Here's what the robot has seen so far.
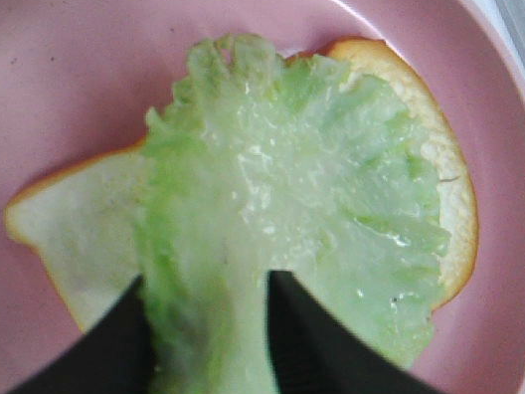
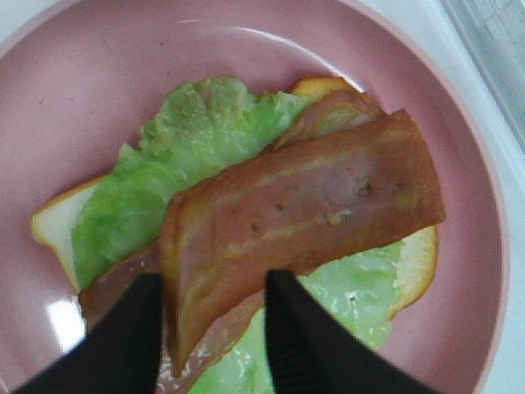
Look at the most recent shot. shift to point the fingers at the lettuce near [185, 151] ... 0.3 in left, then 0.8 in up
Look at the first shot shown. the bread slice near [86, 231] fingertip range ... 1.5 in
